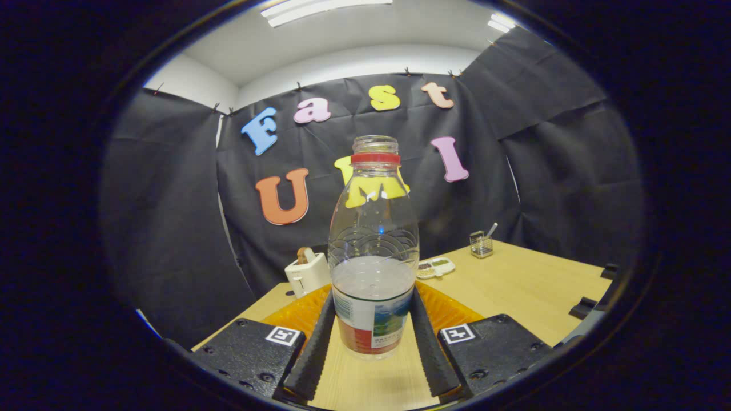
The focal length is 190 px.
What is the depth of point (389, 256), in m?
0.101
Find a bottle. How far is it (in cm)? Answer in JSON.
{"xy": [374, 224], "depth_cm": 10.0}
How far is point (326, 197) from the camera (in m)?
0.760
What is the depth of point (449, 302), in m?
0.101
